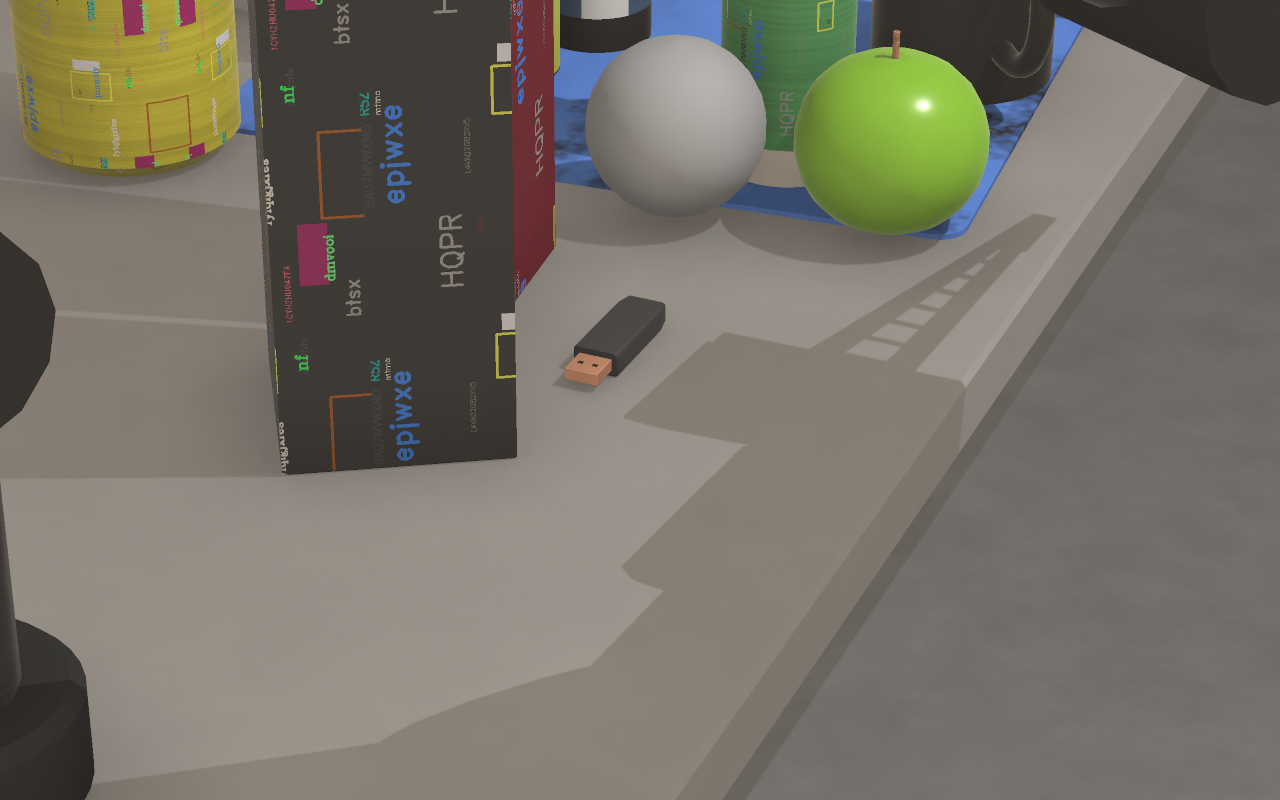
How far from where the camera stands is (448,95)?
94.1 centimetres

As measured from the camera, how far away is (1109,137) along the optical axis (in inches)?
48.32

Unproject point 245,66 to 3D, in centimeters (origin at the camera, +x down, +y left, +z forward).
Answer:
(-13.7, 16.2, 128.4)

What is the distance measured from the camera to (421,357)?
983 mm

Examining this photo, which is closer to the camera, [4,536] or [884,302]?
[4,536]

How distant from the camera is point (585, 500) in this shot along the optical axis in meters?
0.984

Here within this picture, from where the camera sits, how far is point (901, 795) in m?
2.085

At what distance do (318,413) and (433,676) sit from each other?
0.405 ft

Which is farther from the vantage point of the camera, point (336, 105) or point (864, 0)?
point (864, 0)

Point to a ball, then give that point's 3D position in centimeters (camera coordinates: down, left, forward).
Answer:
(675, 125), at (-9.8, -1.3, 111.5)

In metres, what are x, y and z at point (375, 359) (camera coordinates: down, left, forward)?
(-0.013, 0.083, 0.980)

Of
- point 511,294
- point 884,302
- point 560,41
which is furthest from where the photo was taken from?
point 560,41

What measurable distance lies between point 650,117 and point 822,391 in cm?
13.3

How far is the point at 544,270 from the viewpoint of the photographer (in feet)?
3.686

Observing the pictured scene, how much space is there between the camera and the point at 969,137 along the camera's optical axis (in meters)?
1.115

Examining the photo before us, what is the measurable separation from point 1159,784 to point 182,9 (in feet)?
3.764

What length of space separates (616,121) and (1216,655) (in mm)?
1221

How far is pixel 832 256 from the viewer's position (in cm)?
113.5
